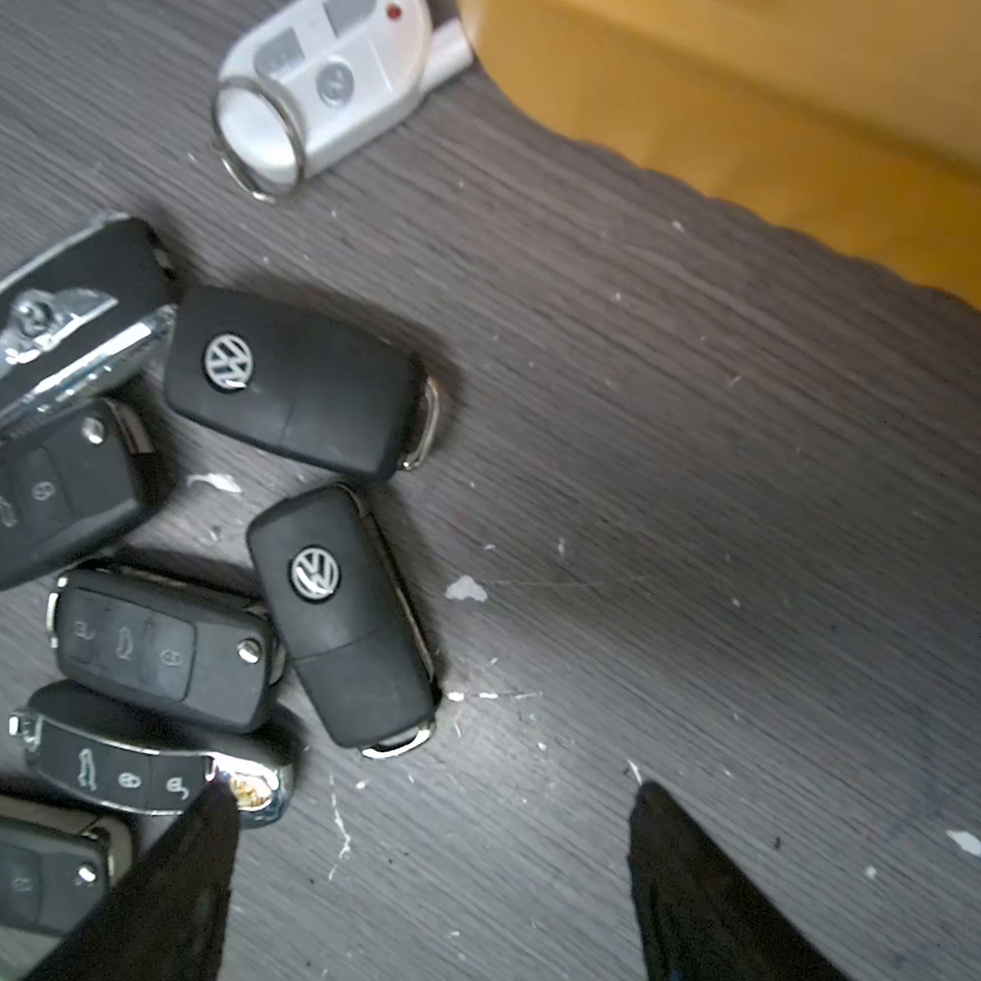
> Seen from the wrist camera, if the arm fetches the black VW key near (60, 488) and brings it back to the gripper's starting point, is the trip out a move to the left?
A) yes
B) no
A
> Sweeping your gaze down the frame from its upper edge, which would you notice first, the car key near (317, 546) or the black flip key near (279, 376)?
A) the black flip key
B) the car key
A
> After a horizontal mirror of the image, is the black flip key near (279, 376) found to the right or left of the black VW key near (60, 488)?
A) right
B) left
B
> If x were measured leftward from the right edge, which of the black flip key near (279, 376) and the image centre would have the higher x, the centre or the object?
A) the centre
B) the object
B
